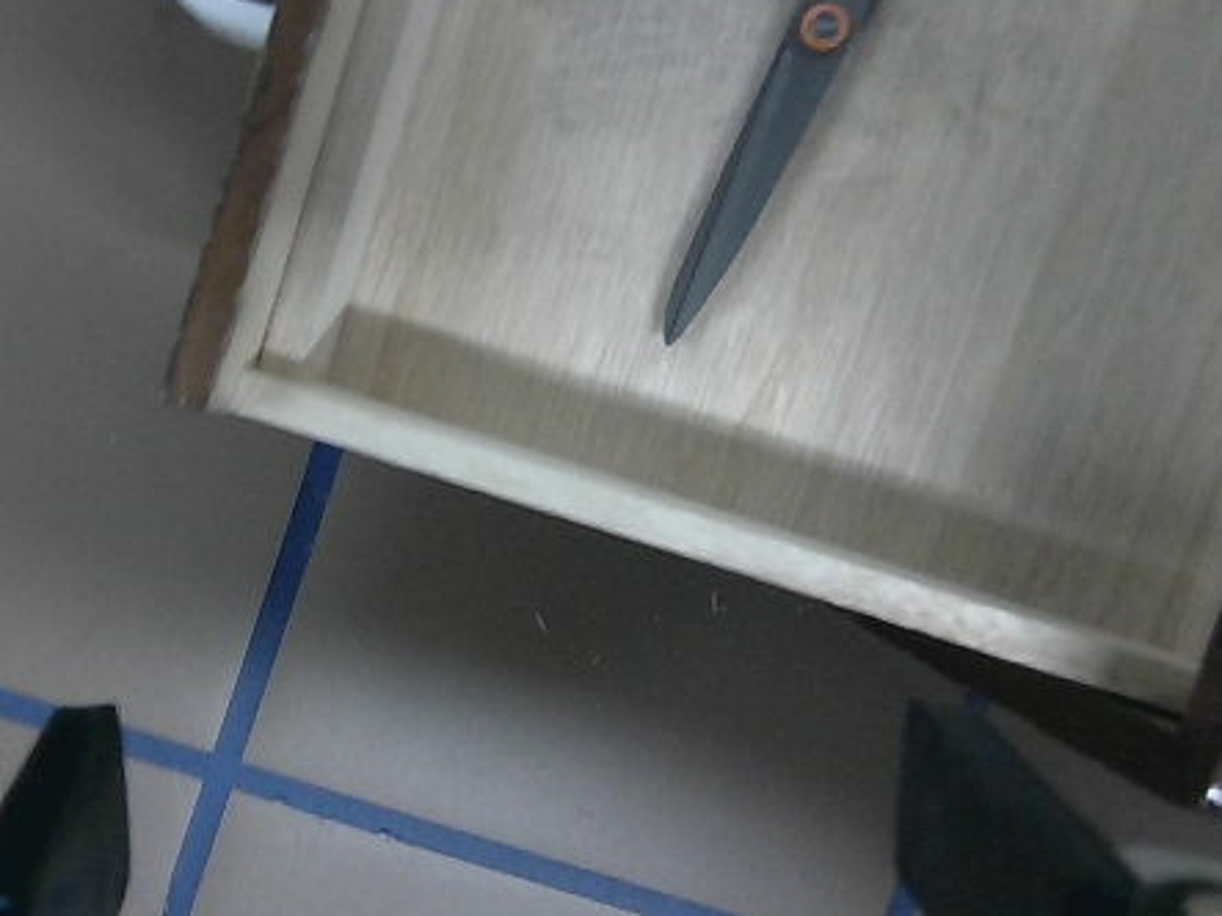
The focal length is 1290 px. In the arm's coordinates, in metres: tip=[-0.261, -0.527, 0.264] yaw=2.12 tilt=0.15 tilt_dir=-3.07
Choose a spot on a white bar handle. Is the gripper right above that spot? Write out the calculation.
White bar handle: at (227, 15)
Where the gripper would land: (421, 464)
Error right in the picture ≈ -0.045 m
Error up in the picture ≈ 0.114 m
Picture right, in the arm's axes = (cos(yaw), sin(yaw)) = (cos(2.12), sin(2.12)) = (-0.522, 0.853)
Picture up, in the arm's axes = (-sin(yaw), cos(yaw)) = (-0.853, -0.522)
Move = error right · picture right + error up · picture up = -0.045 · (-0.522, 0.853) + 0.114 · (-0.853, -0.522) = (-0.074, -0.098) m
Target = tip + move = (-0.261, -0.527) + (-0.074, -0.098) = (-0.335, -0.625) m
Distance to move = √((-0.074)² + (-0.098)²) = 0.123 m
Lined up (within 0.02 m)? 0.123 ≥ 0.02, so no
